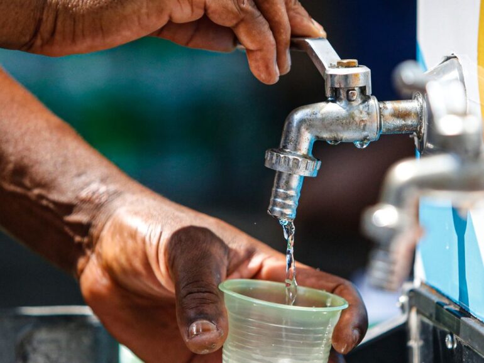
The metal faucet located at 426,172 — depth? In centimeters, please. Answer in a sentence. Looking through the camera, the metal faucet located at 426,172 is about 48.0 centimeters away.
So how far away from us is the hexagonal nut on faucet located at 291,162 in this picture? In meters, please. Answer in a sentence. Relative to the camera, the hexagonal nut on faucet located at 291,162 sits at a depth of 0.601 meters.
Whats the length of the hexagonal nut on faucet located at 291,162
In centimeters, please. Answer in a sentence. The true length of the hexagonal nut on faucet located at 291,162, not its pixel size, is 3.1 centimeters.
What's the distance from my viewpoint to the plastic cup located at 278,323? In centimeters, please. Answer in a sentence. From the viewpoint of this photo, the plastic cup located at 278,323 is 60.6 centimeters away.
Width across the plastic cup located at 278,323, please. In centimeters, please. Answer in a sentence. The real-world width of the plastic cup located at 278,323 is close to 6.0 centimeters.
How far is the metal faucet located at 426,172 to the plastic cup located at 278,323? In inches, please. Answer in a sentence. Between the metal faucet located at 426,172 and the plastic cup located at 278,323, the distance is 6.4 inches.
